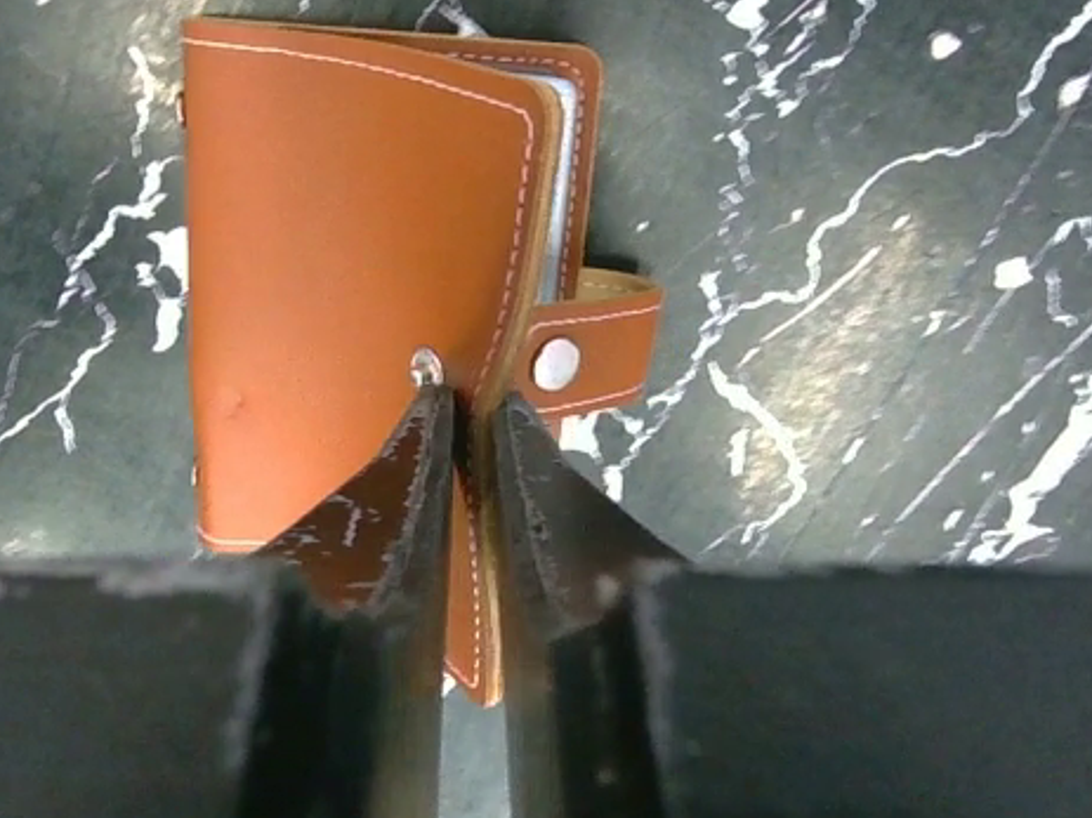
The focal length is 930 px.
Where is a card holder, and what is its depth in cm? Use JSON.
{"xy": [390, 182], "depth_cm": 14.0}
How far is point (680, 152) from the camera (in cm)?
17.5
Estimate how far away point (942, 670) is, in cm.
3.2
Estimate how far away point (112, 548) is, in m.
0.203
